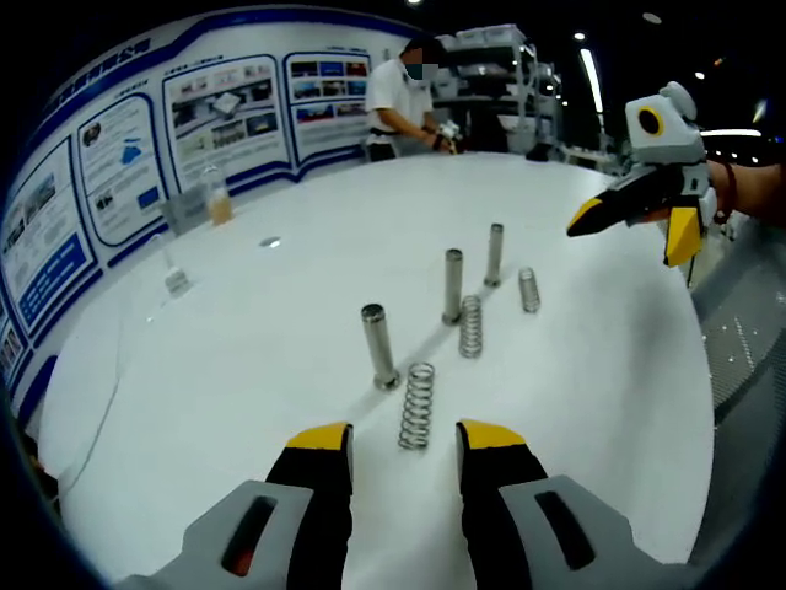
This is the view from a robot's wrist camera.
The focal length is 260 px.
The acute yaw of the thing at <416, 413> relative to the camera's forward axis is 13 degrees.
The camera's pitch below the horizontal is 35 degrees.
